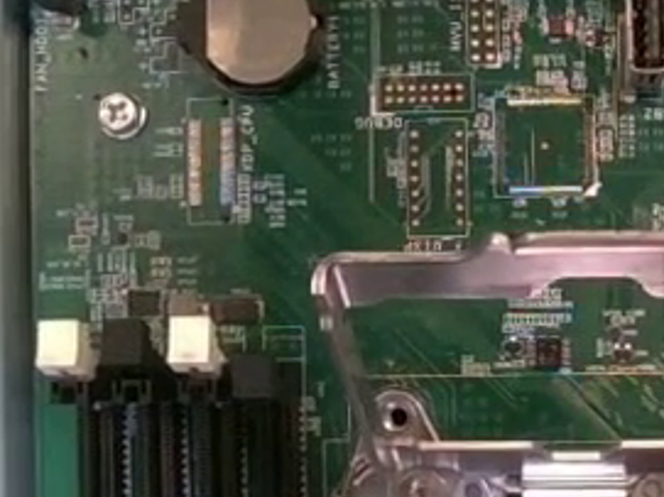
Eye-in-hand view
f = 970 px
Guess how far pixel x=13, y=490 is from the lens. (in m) Approx. 0.170 m
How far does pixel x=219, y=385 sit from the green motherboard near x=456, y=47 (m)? Approx. 0.070 m
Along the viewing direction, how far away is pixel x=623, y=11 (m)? Approx. 0.166 m
